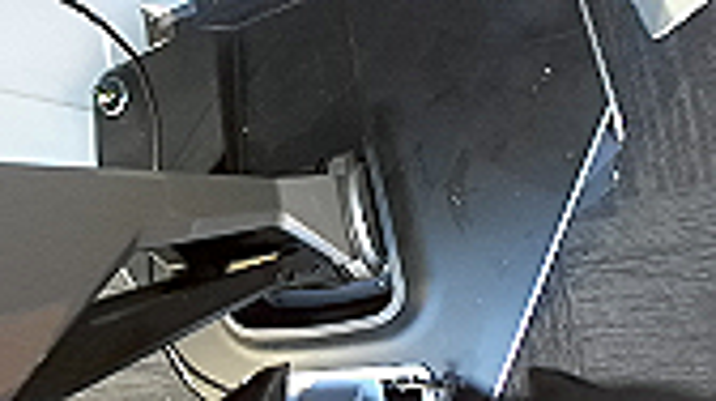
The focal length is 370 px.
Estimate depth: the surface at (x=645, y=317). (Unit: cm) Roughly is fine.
Maybe 58 cm.
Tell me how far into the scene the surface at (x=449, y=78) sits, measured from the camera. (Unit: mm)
Estimated at 392 mm.
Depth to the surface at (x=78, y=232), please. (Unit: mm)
Around 122 mm.
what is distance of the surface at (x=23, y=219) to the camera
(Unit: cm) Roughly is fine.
About 11 cm from the camera.
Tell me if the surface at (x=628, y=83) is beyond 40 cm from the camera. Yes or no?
Yes
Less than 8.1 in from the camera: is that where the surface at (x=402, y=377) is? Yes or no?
No
